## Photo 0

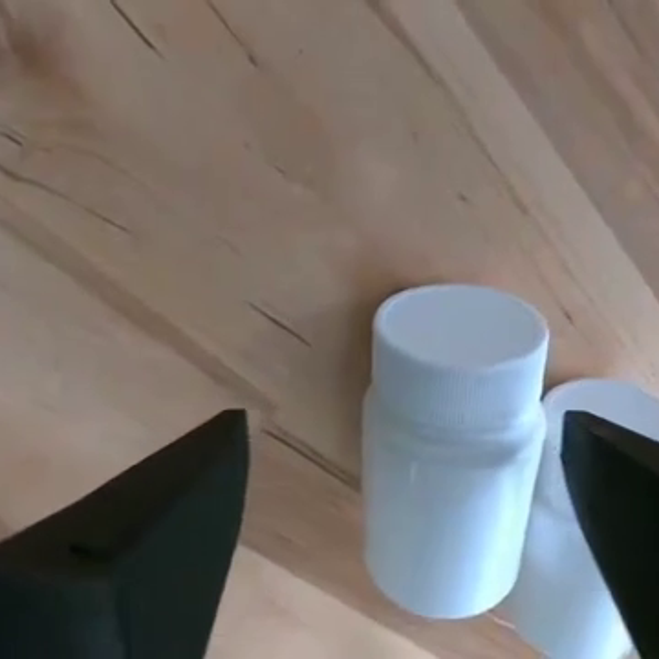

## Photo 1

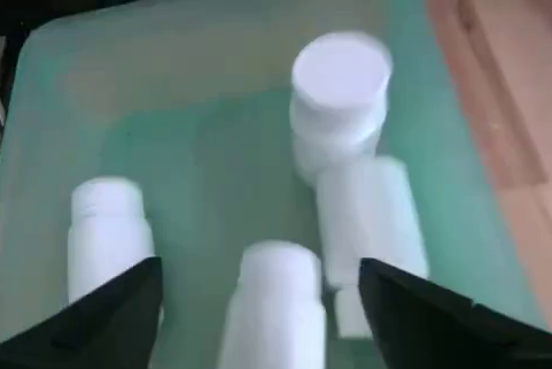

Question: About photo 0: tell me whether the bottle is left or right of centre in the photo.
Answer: right

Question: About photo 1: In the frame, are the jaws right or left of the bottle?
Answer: right

